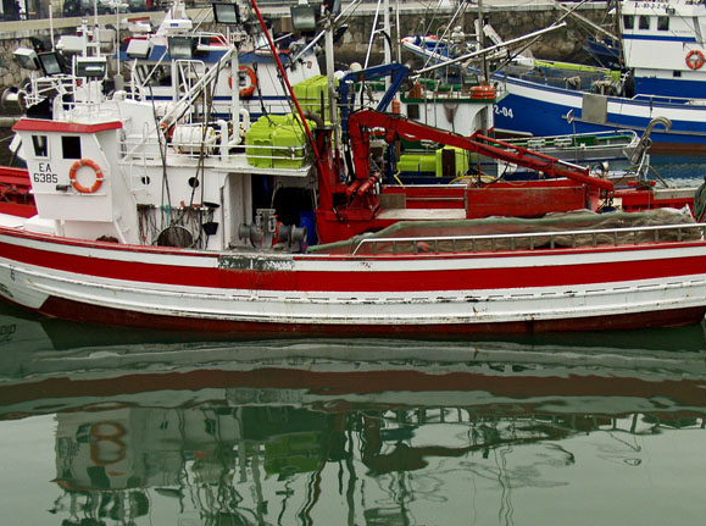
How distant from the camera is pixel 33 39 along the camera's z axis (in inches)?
561

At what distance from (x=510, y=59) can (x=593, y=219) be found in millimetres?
11178

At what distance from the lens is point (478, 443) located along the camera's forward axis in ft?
30.6

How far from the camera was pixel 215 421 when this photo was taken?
32.9 feet

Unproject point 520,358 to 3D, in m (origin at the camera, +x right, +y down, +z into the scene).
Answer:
(2.00, 1.14, 11.25)

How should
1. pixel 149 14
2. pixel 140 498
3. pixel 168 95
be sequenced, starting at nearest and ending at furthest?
pixel 140 498
pixel 168 95
pixel 149 14

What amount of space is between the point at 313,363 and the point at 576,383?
10.0ft

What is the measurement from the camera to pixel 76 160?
11950 millimetres

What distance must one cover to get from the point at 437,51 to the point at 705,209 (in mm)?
8727

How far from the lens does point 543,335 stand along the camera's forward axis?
38.5 ft

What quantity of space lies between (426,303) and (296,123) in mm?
2933

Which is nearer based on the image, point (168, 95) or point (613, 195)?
point (613, 195)

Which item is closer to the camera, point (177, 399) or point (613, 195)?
point (177, 399)

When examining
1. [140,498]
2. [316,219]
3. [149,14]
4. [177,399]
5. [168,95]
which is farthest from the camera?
[149,14]

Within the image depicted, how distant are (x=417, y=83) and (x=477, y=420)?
11.6m

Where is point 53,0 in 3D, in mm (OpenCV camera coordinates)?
(-13302, -11623, 41843)

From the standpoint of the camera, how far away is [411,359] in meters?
11.3

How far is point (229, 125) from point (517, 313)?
4.91 meters

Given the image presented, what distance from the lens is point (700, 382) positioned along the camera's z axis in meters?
10.6

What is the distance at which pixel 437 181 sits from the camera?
16.7 m

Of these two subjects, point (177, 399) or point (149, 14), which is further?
point (149, 14)

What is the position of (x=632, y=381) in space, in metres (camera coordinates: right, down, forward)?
(3.15, 1.33, 10.62)

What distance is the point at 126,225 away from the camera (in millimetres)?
12363
